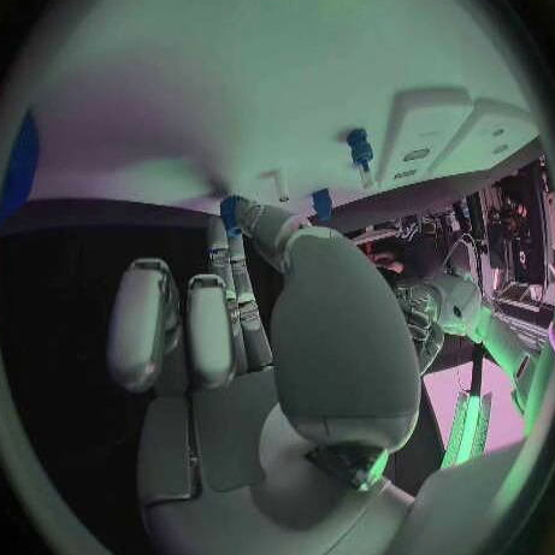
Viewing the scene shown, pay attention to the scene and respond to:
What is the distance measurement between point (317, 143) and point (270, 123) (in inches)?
1.42

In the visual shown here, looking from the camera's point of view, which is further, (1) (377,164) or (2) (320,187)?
(2) (320,187)

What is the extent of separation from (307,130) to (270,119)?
24 millimetres

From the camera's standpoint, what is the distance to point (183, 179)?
8.4 centimetres

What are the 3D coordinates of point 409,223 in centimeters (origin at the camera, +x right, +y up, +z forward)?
(111.0, 36.0, 106.2)

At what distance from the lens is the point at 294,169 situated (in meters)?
0.112

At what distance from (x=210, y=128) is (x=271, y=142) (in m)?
0.035

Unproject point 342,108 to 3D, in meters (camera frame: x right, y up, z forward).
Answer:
(0.033, 0.067, 0.060)

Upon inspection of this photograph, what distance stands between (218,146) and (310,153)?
0.196 ft

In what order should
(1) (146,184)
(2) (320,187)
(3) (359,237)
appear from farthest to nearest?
(3) (359,237)
(2) (320,187)
(1) (146,184)

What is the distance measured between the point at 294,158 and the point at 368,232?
155.3cm

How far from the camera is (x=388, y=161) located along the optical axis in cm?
10.1

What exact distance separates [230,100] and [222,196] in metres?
0.079

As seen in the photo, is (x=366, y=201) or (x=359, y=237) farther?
(x=359, y=237)

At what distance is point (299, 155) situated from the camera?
0.317 ft

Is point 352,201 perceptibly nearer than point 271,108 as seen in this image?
No

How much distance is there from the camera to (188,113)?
0.151 ft

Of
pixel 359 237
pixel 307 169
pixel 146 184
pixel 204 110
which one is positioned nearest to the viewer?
pixel 204 110

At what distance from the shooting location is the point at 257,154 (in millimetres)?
86

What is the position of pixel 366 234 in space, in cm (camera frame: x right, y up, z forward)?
(84.9, 32.9, 138.9)

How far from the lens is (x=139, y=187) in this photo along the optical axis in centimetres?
7.0

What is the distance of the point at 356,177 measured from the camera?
140mm

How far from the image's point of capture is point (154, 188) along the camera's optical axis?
7.8 cm
